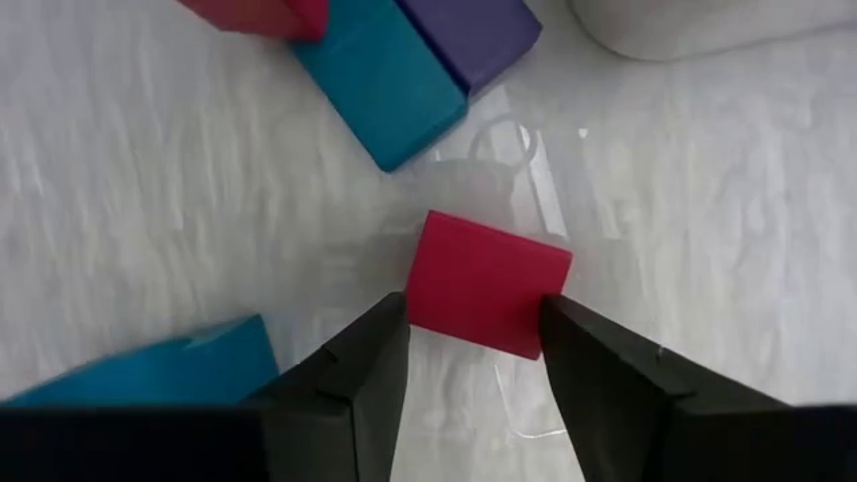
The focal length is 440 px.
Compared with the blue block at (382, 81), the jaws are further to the right in the image.
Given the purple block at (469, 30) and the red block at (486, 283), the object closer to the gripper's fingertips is the red block.
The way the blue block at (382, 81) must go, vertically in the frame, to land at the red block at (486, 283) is down.
